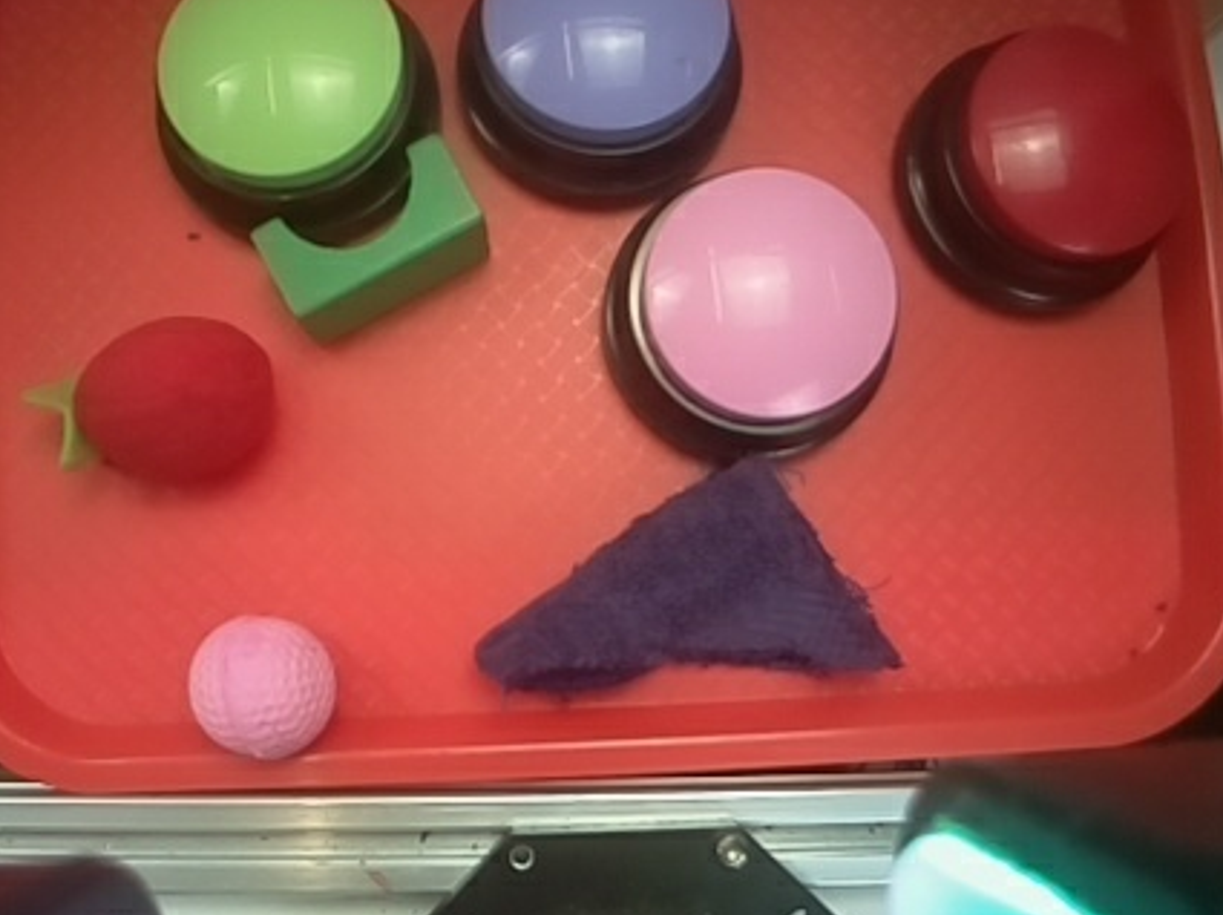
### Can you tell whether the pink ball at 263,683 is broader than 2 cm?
yes

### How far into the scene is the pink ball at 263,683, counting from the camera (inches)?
10.2 in

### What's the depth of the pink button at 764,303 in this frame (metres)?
0.264 m

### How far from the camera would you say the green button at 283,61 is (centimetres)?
26.0 cm

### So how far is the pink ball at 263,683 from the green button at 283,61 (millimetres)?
173 mm

